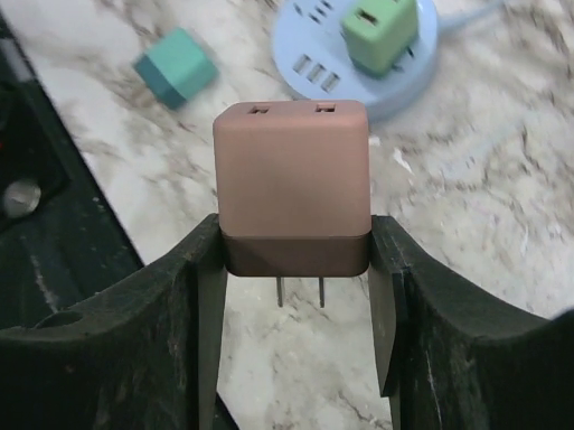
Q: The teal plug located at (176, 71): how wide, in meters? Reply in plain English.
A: The width across the teal plug located at (176, 71) works out to 0.046 meters.
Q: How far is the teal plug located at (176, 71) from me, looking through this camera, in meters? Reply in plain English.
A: The teal plug located at (176, 71) appears at a camera distance of 0.335 meters.
